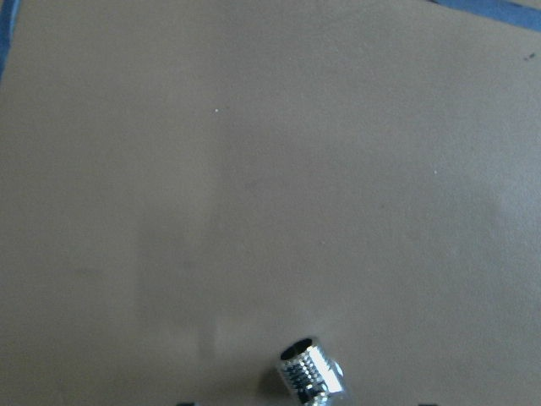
**Question:** Point [351, 90] is less than 40 centimetres from camera, true? Reply YES or NO.
**Answer:** YES

**Question:** How far from the camera would you say point [329, 45] is (centimeters)? No need to be exact. Digits only.
**Answer:** 18

**Question:** What depth would a depth sensor at the camera report for point [460, 271] (centimeters)? No need to be exact. Digits only.
**Answer:** 18

**Question:** What's the z-distance of point [376, 144] from the camera (centimeters)? No need to be exact. Digits only.
**Answer:** 18

**Question:** Tell me the distance from the camera to point [136, 263]. Give it in centimeters. No need to be exact. Digits only.
**Answer:** 19

